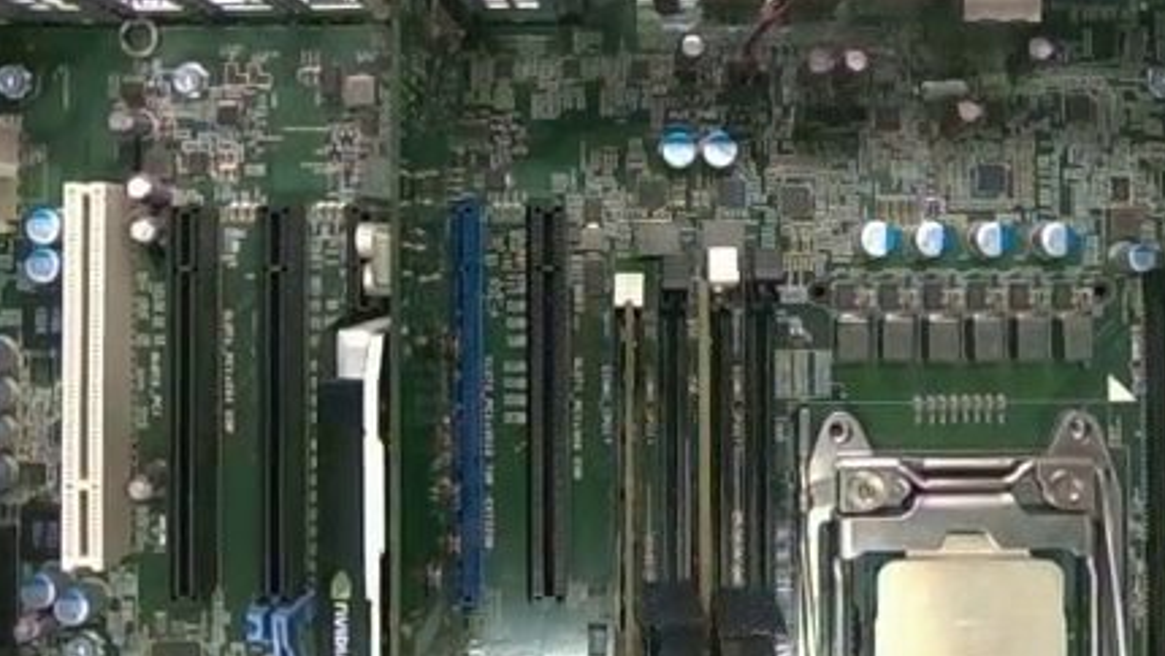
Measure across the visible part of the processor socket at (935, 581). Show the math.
True size: about 7.5 cm
Edge pixels: (797, 581), (1120, 581)
Size in the image = 1120 - 797 = 323 px
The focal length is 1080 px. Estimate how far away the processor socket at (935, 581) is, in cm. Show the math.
Depth = focal length * true size / size in the image = 1080 * 7.5 / 323 = 25.1 cm
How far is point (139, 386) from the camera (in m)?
0.248
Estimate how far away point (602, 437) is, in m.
0.249
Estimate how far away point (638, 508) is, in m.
0.248
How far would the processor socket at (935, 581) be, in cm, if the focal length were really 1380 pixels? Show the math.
Depth = focal length * true size / size in the image = 1380 * 7.5 / 323 = 32.0 cm
